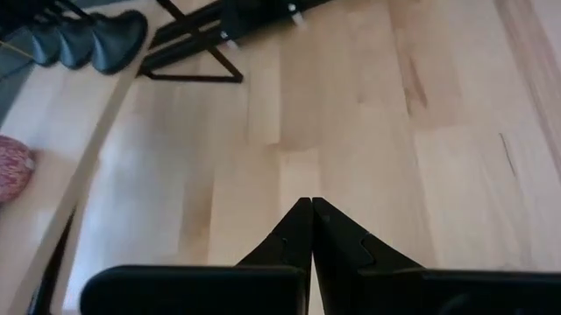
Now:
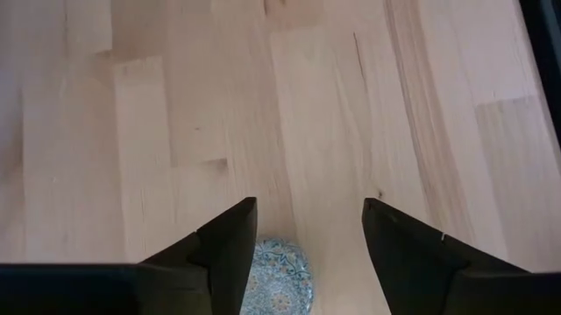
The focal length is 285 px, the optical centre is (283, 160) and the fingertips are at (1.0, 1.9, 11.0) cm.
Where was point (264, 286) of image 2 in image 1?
out of view
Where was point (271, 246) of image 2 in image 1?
out of view
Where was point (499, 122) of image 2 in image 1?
out of view
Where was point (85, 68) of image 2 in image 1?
[258, 156]
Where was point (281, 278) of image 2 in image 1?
out of view
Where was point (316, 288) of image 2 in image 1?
out of view
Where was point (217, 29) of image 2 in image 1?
[366, 126]
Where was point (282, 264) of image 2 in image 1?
out of view
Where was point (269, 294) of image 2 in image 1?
out of view
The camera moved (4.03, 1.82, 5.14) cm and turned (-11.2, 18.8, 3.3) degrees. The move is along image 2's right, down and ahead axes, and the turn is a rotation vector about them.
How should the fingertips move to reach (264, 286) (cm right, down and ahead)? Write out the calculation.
Same point in image 1: out of view, so can't triangulate
Depth by eye ≈ 17.6 cm
Right of the camera = (x - centre x) * depth / focal length = (264 - 283) * 17.6 / 285 = -1.2 cm
Down from the camera = (y - centre y) * depth / focal length = (286 - 160) * 17.6 / 285 = 7.8 cm
Offset = (right, down, depth) - fingertips = (-1.2, 7.8, 17.6) - (1.0, 1.9, 11.0) = (-2.2, 5.9, 6.6) cm
Between the fingers? no
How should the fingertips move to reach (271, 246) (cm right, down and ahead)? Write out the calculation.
Same point in image 1: out of view, so can't triangulate
Depth by eye ≈ 18.0 cm
Right of the camera = (x - centre x) * depth / focal length = (271 - 283) * 18.0 / 285 = -0.8 cm
Down from the camera = (y - centre y) * depth / focal length = (246 - 160) * 18.0 / 285 = 5.4 cm
Offset = (right, down, depth) - fingertips = (-0.8, 5.4, 18.0) - (1.0, 1.9, 11.0) = (-1.8, 3.5, 7.0) cm
Between the fingers? no
